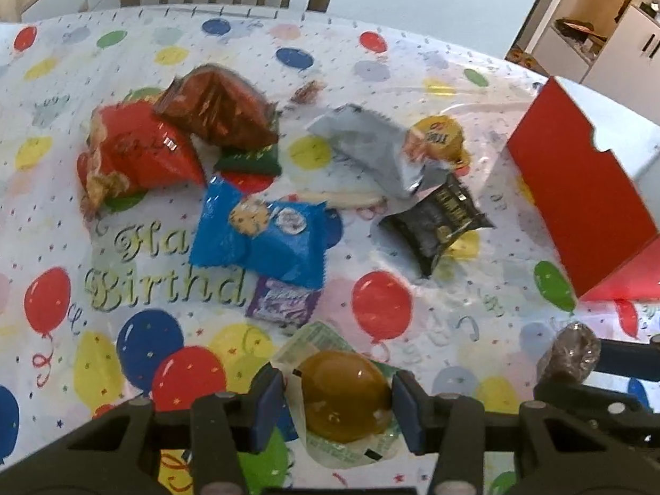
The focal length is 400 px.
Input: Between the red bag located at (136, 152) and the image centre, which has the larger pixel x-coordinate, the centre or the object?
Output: The centre
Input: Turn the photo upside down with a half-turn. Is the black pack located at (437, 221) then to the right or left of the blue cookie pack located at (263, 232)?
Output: Left
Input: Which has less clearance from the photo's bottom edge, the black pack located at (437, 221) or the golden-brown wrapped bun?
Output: The golden-brown wrapped bun
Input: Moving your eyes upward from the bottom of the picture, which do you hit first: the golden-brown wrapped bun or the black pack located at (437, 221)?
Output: The golden-brown wrapped bun
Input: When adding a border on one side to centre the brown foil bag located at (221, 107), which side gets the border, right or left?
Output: Left
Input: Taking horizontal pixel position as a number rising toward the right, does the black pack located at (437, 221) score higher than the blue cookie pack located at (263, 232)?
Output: Yes
